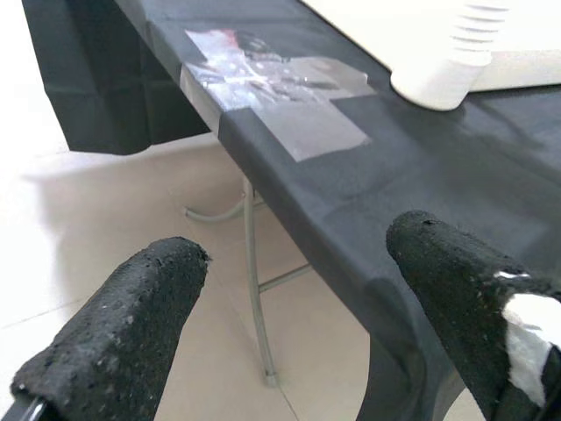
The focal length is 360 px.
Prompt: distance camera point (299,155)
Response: 173 millimeters.

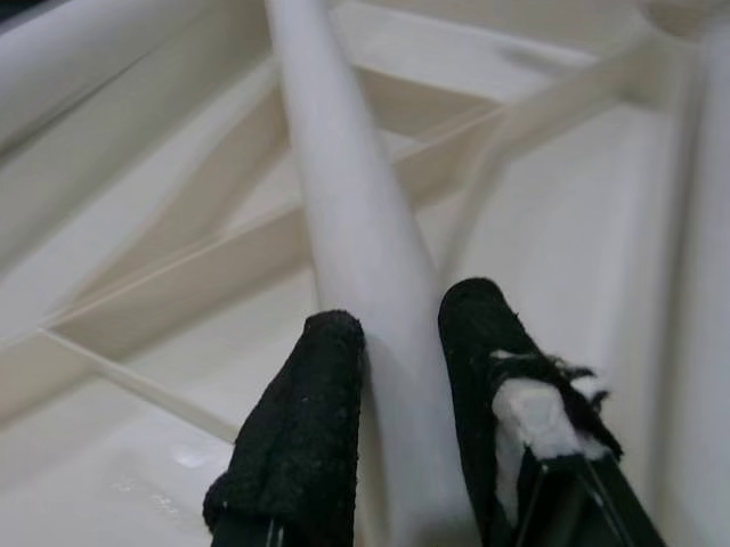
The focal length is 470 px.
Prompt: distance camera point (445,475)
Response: 78 millimeters.

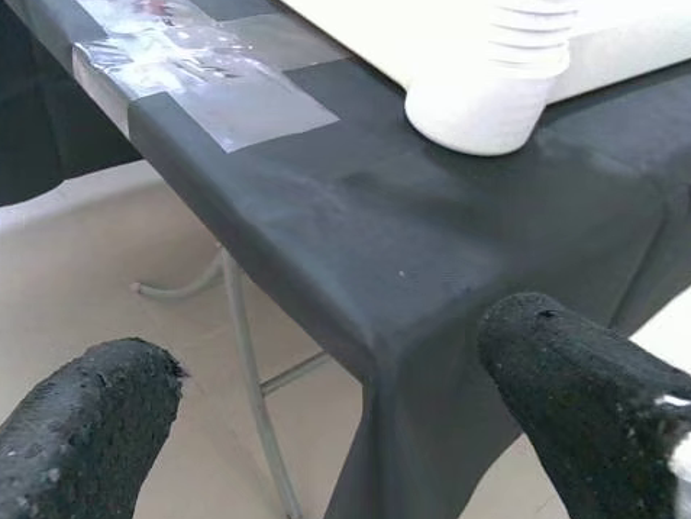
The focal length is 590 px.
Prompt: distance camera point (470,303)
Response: 194 millimeters.

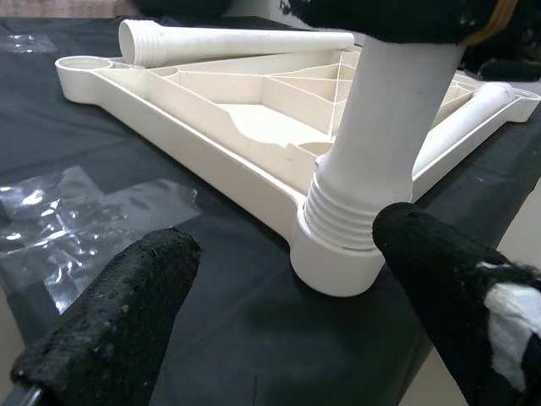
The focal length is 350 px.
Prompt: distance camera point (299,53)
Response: 504 millimeters.

